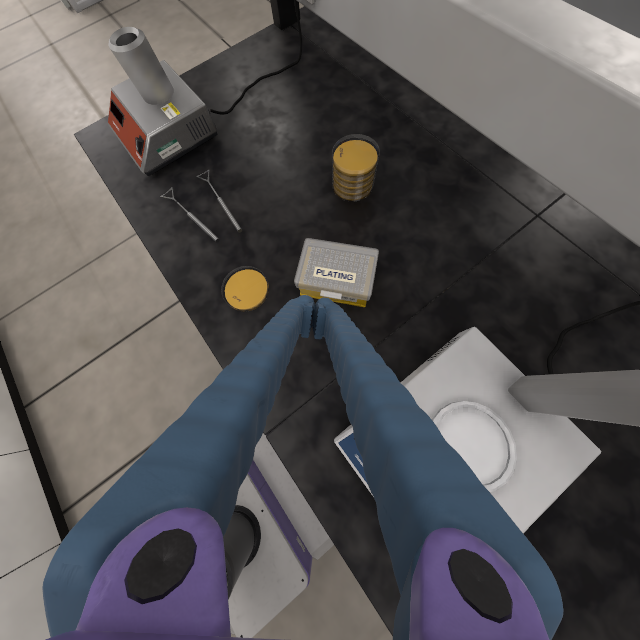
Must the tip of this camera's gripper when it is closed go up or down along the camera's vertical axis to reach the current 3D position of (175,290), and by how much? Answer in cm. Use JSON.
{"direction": "up", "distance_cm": 5.4}

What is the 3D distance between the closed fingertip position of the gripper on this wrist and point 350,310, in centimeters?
15.9

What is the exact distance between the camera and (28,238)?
1.598 metres

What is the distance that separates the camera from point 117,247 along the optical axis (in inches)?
60.54

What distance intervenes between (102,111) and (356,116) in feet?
8.289

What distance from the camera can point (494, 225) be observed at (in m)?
0.478

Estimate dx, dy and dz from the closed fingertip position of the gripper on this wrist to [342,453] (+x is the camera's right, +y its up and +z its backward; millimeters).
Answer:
(42, -209, -61)

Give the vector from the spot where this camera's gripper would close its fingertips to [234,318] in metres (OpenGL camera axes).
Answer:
(-0.156, -0.002, -0.154)

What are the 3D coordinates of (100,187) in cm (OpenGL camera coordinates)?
(-154.9, 93.5, -168.3)

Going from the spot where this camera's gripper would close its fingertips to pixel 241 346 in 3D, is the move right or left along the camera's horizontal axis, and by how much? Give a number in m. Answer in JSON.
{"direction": "left", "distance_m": 0.137}

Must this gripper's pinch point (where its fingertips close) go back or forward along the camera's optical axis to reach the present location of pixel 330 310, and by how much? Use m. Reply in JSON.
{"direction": "back", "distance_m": 0.029}

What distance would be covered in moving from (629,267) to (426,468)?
0.669 metres

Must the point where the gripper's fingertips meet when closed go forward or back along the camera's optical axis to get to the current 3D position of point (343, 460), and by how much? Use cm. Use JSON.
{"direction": "forward", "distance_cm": 7.8}

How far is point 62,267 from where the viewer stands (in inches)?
59.86

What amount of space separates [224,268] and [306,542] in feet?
3.619

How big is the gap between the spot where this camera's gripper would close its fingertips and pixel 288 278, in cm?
19.4

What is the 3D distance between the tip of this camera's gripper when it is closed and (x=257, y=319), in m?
0.187

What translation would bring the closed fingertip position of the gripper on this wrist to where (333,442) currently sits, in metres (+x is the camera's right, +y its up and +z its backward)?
(0.030, -0.205, -0.086)

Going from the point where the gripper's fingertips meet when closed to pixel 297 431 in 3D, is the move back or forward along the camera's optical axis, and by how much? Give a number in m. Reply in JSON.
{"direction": "forward", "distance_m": 0.094}

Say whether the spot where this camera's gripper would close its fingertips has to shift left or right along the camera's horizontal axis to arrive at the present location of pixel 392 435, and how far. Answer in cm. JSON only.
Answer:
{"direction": "right", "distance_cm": 3.3}
